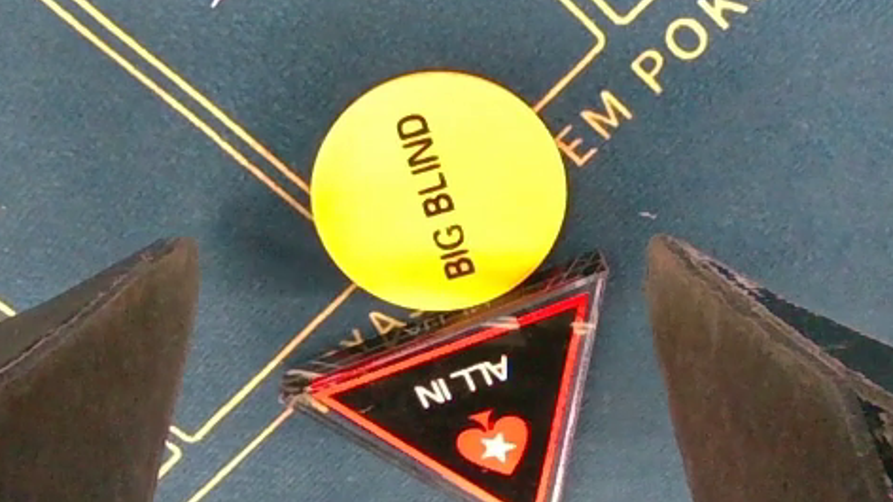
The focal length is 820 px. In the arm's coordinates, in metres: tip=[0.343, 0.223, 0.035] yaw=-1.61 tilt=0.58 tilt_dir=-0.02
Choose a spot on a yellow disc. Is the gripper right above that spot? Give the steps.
Yellow disc: at (441, 169)
Going straight down, the gripper lands at: (416, 277)
Offset right in the picture ≈ 0.004 m
Offset up in the picture ≈ 0.022 m
Picture right, in the arm's axes = (cos(yaw), sin(yaw)) = (cos(-1.61), sin(-1.61)) = (-0.039, -0.999)
Picture up, in the arm's axes = (-sin(yaw), cos(yaw)) = (0.999, -0.039)
Move = offset right × picture right + offset up × picture up = 0.004 × (-0.039, -0.999) + 0.022 × (0.999, -0.039) = (0.022, -0.005) m
New position = tip + move = (0.343, 0.223) + (0.022, -0.005) = (0.365, 0.218) m
Length of the move = √(0.022² + (-0.005)²) = 0.023 m
Lined up (within 0.02 m)? 0.023 ≥ 0.02, so no
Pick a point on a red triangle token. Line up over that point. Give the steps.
Red triangle token: at (458, 391)
Going straight down, the gripper lands at: (416, 277)
Offset right in the picture ≈ 0.008 m
Offset up in the picture ≈ -0.025 m
Picture right, in the arm's axes = (cos(yaw), sin(yaw)) = (cos(-1.61), sin(-1.61)) = (-0.039, -0.999)
Picture up, in the arm's axes = (-sin(yaw), cos(yaw)) = (0.999, -0.039)
Move = offset right × picture right + offset up × picture up = 0.008 × (-0.039, -0.999) + (-0.025) × (0.999, -0.039) = (-0.025, -0.007) m
New position = tip + move = (0.343, 0.223) + (-0.025, -0.007) = (0.318, 0.216) m
Length of the move = √((-0.025)² + (-0.007)²) = 0.026 m
Lined up before moving (within 0.02 m)? 0.026 ≥ 0.02, so no
